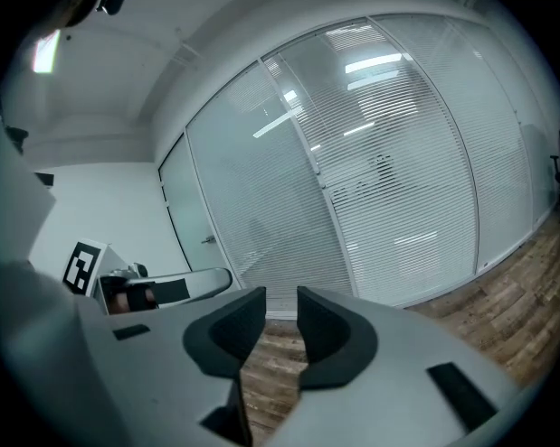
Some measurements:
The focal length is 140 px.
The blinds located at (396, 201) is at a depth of 75.3 cm.
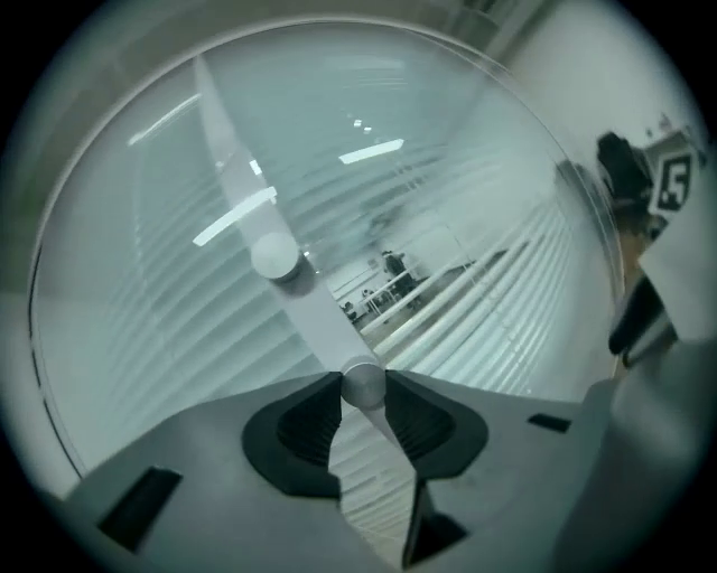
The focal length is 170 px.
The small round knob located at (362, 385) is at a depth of 11.2 cm.
